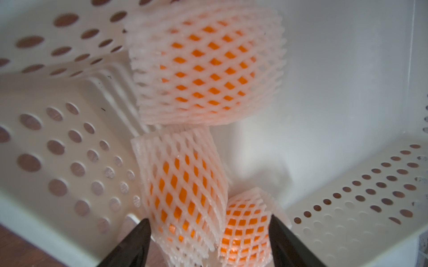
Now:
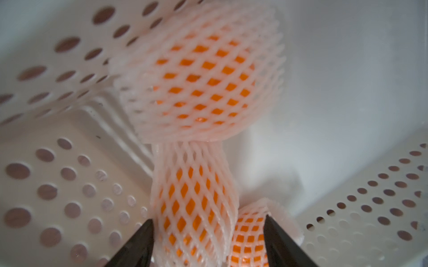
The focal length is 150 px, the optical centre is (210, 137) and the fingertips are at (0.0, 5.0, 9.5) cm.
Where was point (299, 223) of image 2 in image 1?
[288, 215]
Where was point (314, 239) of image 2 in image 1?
[300, 231]
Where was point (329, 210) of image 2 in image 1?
[316, 205]
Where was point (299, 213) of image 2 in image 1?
[288, 205]
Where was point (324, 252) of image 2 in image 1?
[309, 243]
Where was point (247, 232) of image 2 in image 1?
[239, 216]
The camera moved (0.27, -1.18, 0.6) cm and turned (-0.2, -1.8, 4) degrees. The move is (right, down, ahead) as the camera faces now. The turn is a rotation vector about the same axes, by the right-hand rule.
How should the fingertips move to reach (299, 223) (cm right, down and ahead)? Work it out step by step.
In image 1: (288, 215)
Lens distortion: small
Without the rotation = (288, 215) rotated by (0.2, 1.8, -4) degrees = (299, 210)
Disparity in y = 210 - 223 = -13 px
Pixels from centre = 210 - 137 = 73 px
Depth = (focal length × move down - pixels from centre × move ahead) / disparity = (150 × (-1.18) - 73 × 0.6) / (-13) = (-177 - 43.8) / (-13) = -220.8 / (-13) = 17.0 cm
Right of the camera ≈ 10.1 cm
Down from the camera ≈ 9.2 cm
Offset = (right, down, depth) - fingertips = (10.1, 9.2, 17.0) - (0.0, 5.0, 9.5) = (10.1, 4.2, 7.5) cm
Would closing now pinch that exact spot? no
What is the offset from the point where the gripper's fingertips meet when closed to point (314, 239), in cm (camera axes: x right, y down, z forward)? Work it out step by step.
In image 1: (300, 231)
Lens distortion: small
Without the rotation = (300, 231) rotated by (0.2, 1.8, -4) degrees = (313, 225)
Disparity in y = 225 - 239 = -14 px
Pixels from centre = 225 - 137 = 88 px
Depth = (focal length × move down - pixels from centre × move ahead) / disparity = (150 × (-1.18) - 88 × 0.6) / (-14) = (-177 - 52.8) / (-14) = -229.8 / (-14) = 16.4 cm
Right of the camera ≈ 11.4 cm
Down from the camera ≈ 10.5 cm
Offset = (right, down, depth) - fingertips = (11.4, 10.5, 16.4) - (0.0, 5.0, 9.5) = (11.4, 5.5, 6.9) cm
Would closing now pinch that exact spot? no
